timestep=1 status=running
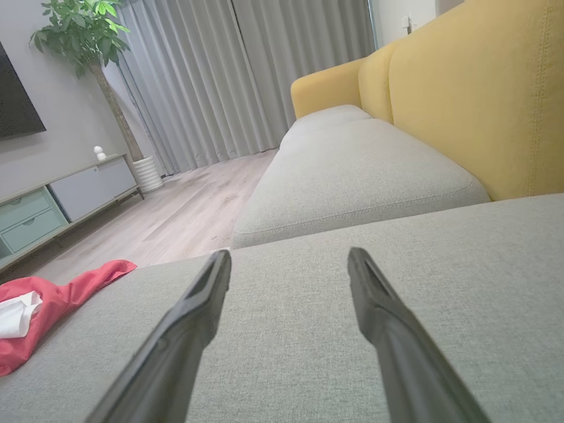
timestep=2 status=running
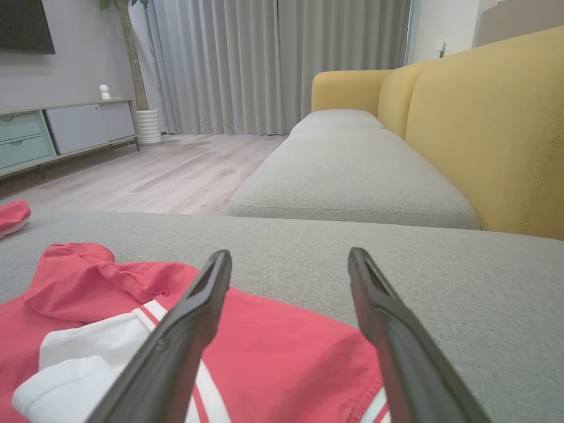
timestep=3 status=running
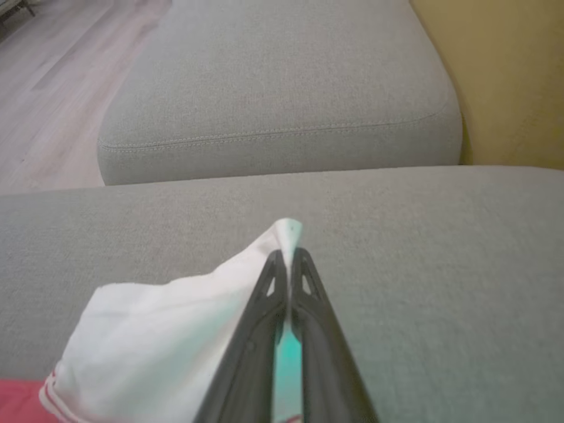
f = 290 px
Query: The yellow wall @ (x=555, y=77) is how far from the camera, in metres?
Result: approximately 0.30 m
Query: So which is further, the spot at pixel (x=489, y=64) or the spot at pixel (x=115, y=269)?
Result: the spot at pixel (x=489, y=64)
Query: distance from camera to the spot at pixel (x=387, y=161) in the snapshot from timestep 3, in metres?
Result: approximately 0.40 m
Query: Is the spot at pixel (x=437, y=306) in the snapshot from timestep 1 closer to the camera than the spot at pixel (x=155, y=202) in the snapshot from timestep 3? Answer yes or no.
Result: yes
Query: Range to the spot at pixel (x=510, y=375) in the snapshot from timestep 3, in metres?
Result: approximately 0.16 m
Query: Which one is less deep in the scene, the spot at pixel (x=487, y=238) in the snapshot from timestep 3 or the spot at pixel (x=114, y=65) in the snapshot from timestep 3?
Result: the spot at pixel (x=487, y=238) in the snapshot from timestep 3
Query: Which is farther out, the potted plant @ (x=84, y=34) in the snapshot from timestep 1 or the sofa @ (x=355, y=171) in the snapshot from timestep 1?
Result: the potted plant
